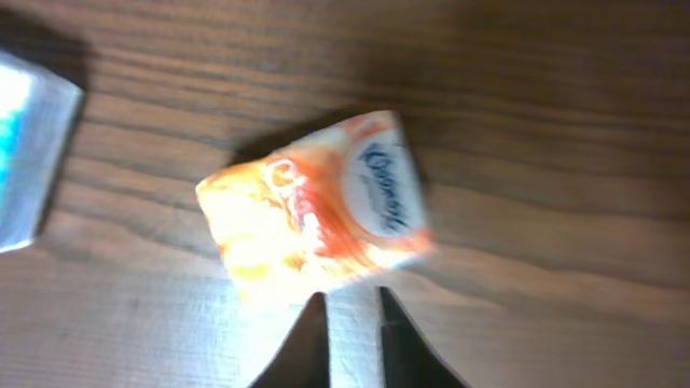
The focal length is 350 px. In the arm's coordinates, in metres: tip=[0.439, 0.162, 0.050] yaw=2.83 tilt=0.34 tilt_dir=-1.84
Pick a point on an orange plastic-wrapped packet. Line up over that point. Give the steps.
Orange plastic-wrapped packet: at (315, 209)
Spot straight below the gripper: (342, 285)
Error right in the image ≈ -0.010 m
Error up in the image ≈ 0.026 m
Image right, in the arm's axes = (cos(yaw), sin(yaw)) = (cos(2.83), sin(2.83)) = (-0.952, 0.307)
Image up, in the arm's axes = (-sin(yaw), cos(yaw)) = (-0.307, -0.952)
Move = error right × image right + error up × image up = -0.010 × (-0.952, 0.307) + 0.026 × (-0.307, -0.952) = (0.002, -0.028) m
New position = tip + move = (0.439, 0.162) + (0.002, -0.028) = (0.441, 0.134) m
Length of the move = √(0.002² + (-0.028)²) = 0.028 m
Lined up before the move (within 0.02 m)? 0.028 ≥ 0.02, so no
